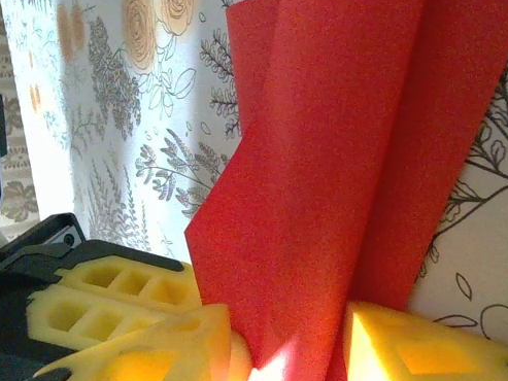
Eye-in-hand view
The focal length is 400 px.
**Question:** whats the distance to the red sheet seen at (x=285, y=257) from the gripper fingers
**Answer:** About 1.7 centimeters straight-line.

